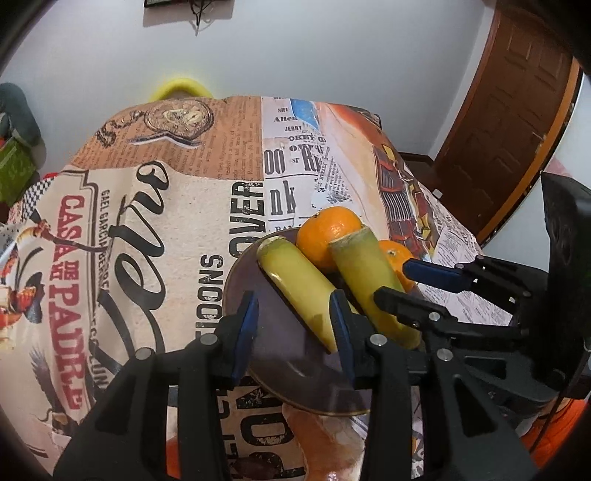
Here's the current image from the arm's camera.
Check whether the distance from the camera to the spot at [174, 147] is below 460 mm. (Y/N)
Y

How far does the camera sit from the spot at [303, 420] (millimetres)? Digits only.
124

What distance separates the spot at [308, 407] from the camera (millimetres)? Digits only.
118

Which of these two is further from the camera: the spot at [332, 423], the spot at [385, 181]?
spot at [385, 181]

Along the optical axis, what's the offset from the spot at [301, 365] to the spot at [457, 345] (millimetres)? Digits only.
-67

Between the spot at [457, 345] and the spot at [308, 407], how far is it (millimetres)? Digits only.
98

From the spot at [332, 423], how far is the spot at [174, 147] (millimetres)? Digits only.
362

